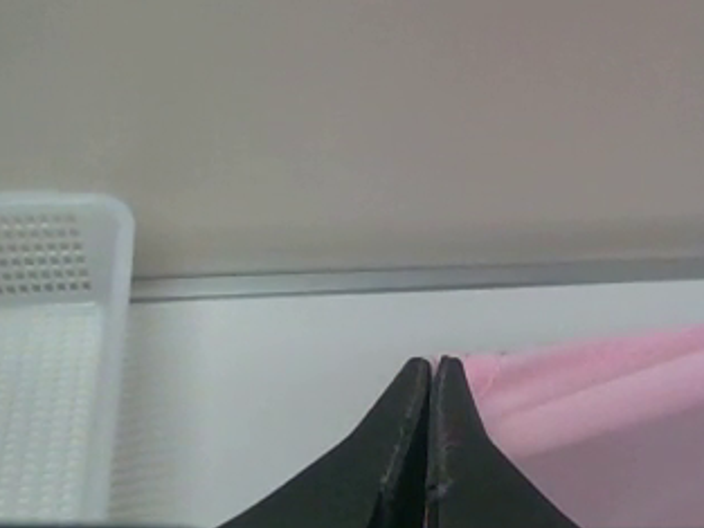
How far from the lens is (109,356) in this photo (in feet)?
2.219

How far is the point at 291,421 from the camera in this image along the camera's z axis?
749mm

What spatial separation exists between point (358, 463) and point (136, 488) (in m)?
0.649

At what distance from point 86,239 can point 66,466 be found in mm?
185

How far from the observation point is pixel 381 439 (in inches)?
4.21

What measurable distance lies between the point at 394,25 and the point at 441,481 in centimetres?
59.5

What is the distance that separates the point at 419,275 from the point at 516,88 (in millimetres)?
228

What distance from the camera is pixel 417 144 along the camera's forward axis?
0.745 meters

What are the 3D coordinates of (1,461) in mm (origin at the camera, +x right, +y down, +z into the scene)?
(-268, 153, 715)

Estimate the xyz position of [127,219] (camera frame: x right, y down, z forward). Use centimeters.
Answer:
(-18.0, -3.6, 74.5)

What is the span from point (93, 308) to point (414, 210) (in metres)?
0.298

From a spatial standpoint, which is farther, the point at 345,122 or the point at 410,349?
the point at 410,349

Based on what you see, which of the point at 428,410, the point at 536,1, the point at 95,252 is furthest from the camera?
the point at 95,252

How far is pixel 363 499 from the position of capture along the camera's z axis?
3.43 inches

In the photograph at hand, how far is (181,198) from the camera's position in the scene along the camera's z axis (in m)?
0.779

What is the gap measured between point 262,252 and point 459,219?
0.613ft

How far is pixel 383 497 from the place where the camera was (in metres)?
0.088

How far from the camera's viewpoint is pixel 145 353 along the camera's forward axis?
0.787m

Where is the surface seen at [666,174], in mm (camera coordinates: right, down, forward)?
(292, -84, 792)

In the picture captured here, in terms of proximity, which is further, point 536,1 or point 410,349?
point 410,349

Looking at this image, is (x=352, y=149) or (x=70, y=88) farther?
(x=352, y=149)

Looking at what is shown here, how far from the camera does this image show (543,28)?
659 millimetres

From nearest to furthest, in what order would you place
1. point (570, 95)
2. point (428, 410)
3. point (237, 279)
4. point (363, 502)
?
point (363, 502) → point (428, 410) → point (570, 95) → point (237, 279)
